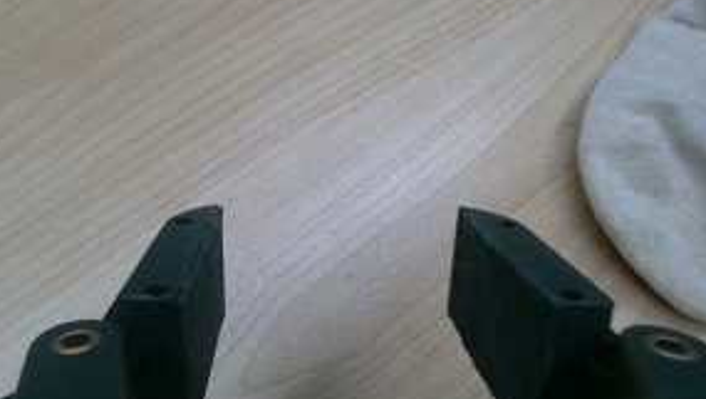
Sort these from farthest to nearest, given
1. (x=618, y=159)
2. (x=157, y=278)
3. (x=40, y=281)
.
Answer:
(x=618, y=159)
(x=40, y=281)
(x=157, y=278)

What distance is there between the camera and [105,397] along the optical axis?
0.055 meters

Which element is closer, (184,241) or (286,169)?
(184,241)

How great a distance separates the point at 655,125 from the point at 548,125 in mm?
29

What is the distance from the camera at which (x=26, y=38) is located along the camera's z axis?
7.70 inches

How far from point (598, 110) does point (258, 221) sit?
109mm

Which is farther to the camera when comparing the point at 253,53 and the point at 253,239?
the point at 253,53

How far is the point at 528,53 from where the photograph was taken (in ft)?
0.664

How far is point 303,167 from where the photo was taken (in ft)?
0.557

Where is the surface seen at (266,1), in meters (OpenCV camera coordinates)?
(-0.035, -0.078, 0.212)

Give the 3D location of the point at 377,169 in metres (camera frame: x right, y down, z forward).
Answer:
(0.007, -0.009, 0.171)

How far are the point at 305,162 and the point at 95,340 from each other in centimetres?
11.2

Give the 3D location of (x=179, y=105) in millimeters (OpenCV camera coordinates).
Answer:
(-60, -32, 181)

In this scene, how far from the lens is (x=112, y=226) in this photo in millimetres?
154

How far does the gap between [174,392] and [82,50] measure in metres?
0.166

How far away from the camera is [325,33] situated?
0.204m

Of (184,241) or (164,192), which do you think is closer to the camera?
(184,241)

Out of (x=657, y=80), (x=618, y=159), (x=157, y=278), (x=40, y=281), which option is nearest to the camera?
(x=157, y=278)

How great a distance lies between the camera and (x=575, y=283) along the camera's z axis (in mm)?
79

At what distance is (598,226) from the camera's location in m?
0.164

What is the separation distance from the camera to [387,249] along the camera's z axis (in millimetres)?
156

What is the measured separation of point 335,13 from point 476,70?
0.190ft

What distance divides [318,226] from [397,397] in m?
0.052
